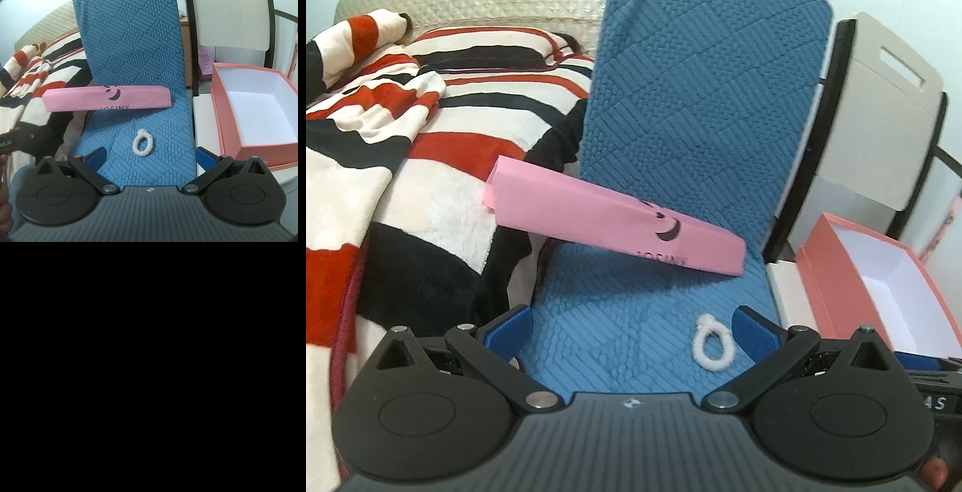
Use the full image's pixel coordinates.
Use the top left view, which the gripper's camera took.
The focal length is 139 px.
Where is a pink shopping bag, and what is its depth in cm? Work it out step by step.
Pixel: (107, 100)
Opposite edges: (106, 86), (106, 109)
Span in pixels = 109 − 86 = 23 px
True span ≈ 5.9 cm
Distance from the camera = focal length × true span ÷ span in pixels = 139 × 5.9 ÷ 23 = 35.7 cm
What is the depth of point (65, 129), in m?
0.380
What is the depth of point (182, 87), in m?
0.459
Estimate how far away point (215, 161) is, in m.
0.094
